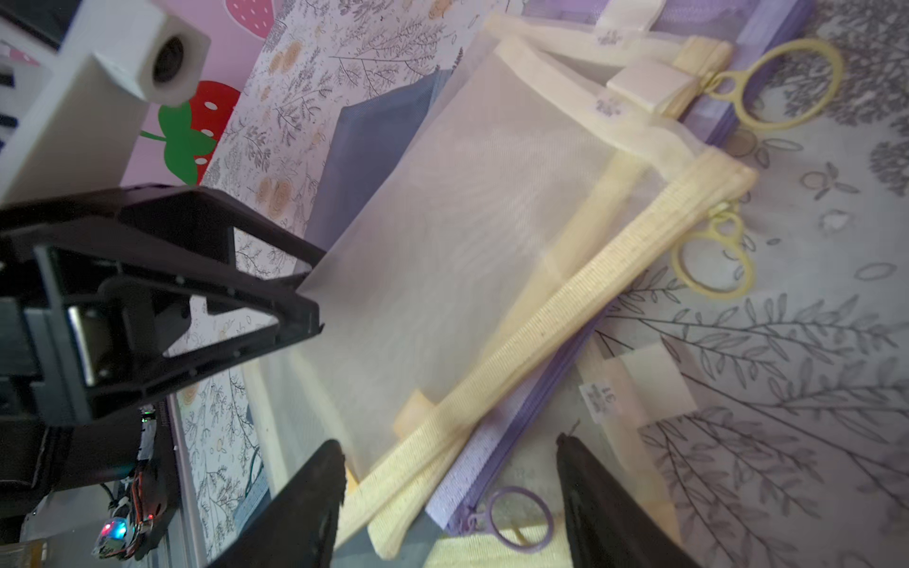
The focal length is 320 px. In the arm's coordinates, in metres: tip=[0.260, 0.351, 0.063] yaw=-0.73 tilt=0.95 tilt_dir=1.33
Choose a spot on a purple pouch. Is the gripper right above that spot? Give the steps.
Purple pouch: at (487, 468)
Where the gripper would land: (496, 448)
Offset right in the image ≈ -0.005 m
Offset up in the image ≈ -0.007 m
Image right, in the arm's axes = (cos(yaw), sin(yaw)) = (cos(-0.73), sin(-0.73)) = (0.745, -0.667)
Image up, in the arm's axes = (-sin(yaw), cos(yaw)) = (0.667, 0.745)
Move = offset right · image right + offset up · image up = -0.005 · (0.745, -0.667) + (-0.007) · (0.667, 0.745) = (-0.008, -0.002) m
Target = tip + move = (0.260, 0.351) + (-0.008, -0.002) = (0.252, 0.349) m
Length of the move = √((-0.008)² + (-0.002)²) = 0.008 m
Lined up (within 0.02 m)? 0.008 < 0.02, so yes
